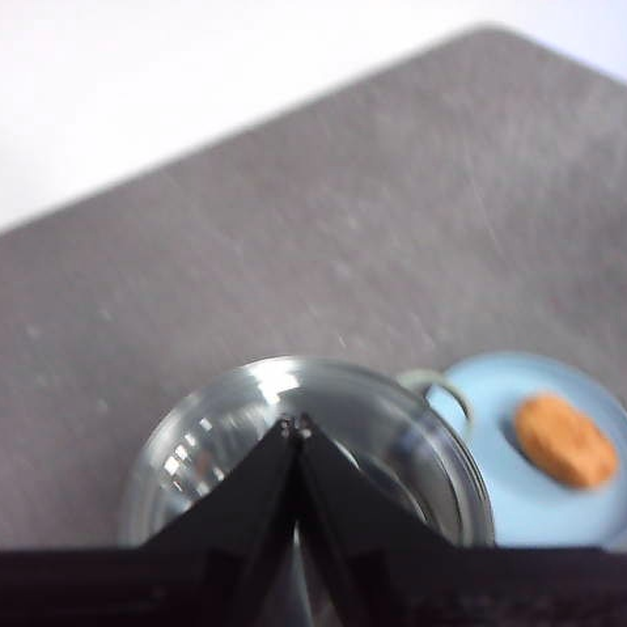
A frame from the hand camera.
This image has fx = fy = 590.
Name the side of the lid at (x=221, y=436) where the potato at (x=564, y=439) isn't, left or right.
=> left
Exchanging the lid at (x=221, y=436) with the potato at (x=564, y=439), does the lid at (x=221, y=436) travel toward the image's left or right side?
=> right
